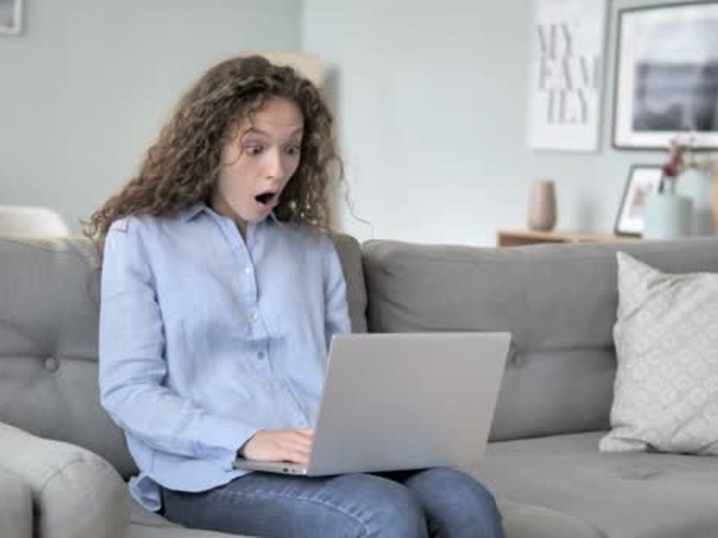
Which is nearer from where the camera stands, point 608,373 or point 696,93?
point 608,373

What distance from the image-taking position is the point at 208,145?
7.41ft

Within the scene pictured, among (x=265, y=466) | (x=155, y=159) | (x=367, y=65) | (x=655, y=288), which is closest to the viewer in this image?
(x=265, y=466)

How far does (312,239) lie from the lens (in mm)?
2398

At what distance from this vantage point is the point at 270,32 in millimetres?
7910

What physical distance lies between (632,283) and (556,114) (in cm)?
321

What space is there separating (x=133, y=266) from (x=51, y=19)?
5.34 m

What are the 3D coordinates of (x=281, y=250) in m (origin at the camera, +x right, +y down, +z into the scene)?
(-0.13, -0.03, 2.32)

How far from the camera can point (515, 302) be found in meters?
2.88

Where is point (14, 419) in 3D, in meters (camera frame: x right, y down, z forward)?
(-0.56, 0.24, 2.23)

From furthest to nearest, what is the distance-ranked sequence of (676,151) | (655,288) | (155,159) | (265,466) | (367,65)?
1. (367,65)
2. (676,151)
3. (655,288)
4. (155,159)
5. (265,466)

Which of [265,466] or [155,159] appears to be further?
[155,159]

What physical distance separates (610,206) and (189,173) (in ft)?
12.4

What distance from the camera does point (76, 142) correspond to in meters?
7.31

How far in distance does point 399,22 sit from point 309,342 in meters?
4.92

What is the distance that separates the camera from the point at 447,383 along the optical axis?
197 cm

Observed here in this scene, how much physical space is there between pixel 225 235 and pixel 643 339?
1012mm

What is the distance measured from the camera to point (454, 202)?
21.6 ft

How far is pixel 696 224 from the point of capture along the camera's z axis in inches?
213

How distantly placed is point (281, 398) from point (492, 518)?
410mm

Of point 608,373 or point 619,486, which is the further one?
point 608,373

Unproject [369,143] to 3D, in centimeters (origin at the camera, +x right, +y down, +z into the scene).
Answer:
(5, -66, 722)

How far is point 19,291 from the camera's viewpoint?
7.44ft
